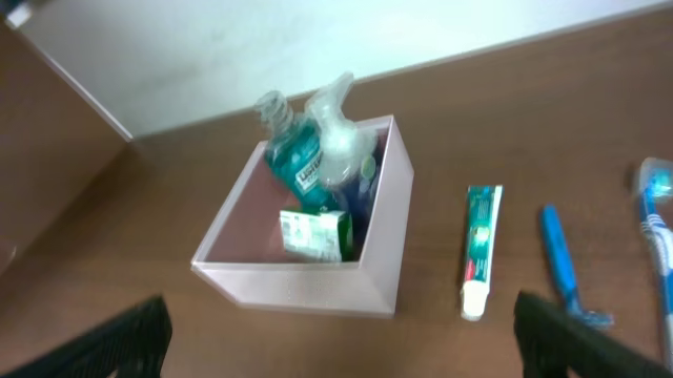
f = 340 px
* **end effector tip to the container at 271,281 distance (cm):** 25
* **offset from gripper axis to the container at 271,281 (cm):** 6 to the left; 15 down
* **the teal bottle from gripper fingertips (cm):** 28
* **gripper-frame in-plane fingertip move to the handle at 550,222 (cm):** 20 to the right; 8 down
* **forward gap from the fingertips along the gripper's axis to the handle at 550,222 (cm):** 20
